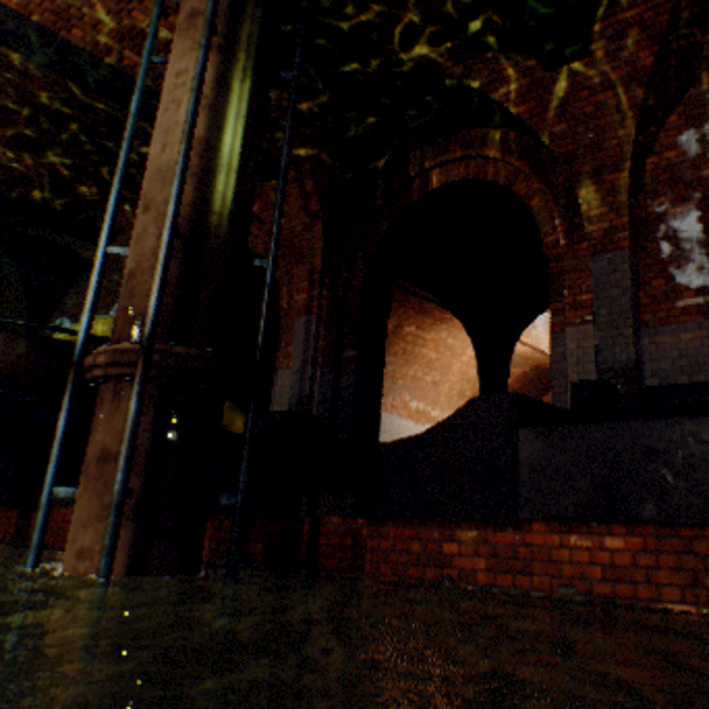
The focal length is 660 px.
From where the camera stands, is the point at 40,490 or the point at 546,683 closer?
the point at 546,683

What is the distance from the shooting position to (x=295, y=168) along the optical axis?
1017cm

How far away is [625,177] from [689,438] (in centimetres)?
394

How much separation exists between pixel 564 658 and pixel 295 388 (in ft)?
20.9

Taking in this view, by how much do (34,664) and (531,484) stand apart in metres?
7.87

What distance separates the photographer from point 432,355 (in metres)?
19.9

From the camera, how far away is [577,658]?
4636 millimetres

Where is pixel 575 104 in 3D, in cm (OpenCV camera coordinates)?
(261, -296, 728)

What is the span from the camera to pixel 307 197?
1036 cm

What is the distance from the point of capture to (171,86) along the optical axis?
21.1ft

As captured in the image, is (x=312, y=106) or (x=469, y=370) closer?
(x=312, y=106)

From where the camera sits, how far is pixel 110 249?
6.42m

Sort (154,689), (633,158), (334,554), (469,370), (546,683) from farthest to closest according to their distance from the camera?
(469,370)
(633,158)
(334,554)
(154,689)
(546,683)

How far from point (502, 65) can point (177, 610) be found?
256 inches

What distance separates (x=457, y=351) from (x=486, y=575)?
15306mm

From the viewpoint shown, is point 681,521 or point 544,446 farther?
point 544,446

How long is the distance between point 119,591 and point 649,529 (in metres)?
3.81

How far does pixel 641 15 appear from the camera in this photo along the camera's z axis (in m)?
6.35

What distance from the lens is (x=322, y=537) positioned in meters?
6.79

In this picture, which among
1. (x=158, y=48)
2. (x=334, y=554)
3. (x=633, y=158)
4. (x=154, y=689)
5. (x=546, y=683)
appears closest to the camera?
(x=546, y=683)

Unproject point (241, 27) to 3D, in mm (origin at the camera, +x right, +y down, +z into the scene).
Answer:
(-1108, -3292, 6530)

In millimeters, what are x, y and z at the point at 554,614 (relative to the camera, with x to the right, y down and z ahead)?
(1452, 1827, 4803)

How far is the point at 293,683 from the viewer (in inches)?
262
